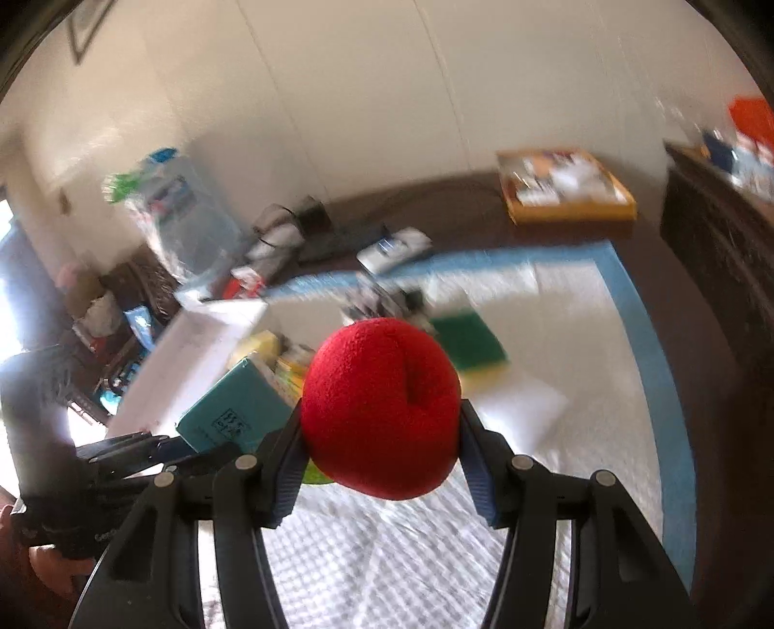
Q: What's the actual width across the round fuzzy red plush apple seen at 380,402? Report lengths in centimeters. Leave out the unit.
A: 5.7
